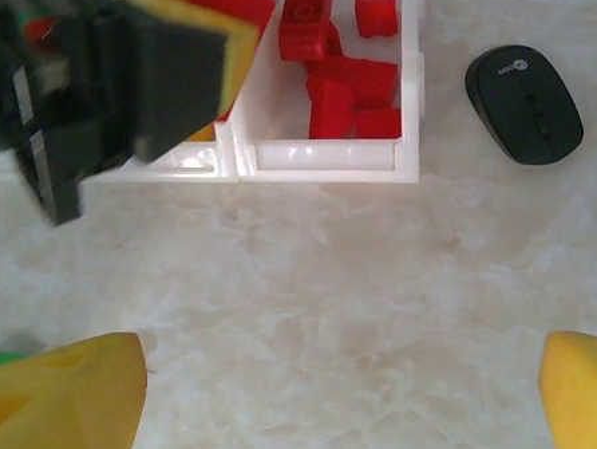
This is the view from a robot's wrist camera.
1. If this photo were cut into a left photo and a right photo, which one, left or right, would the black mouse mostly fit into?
right
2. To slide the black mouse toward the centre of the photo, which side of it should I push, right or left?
right
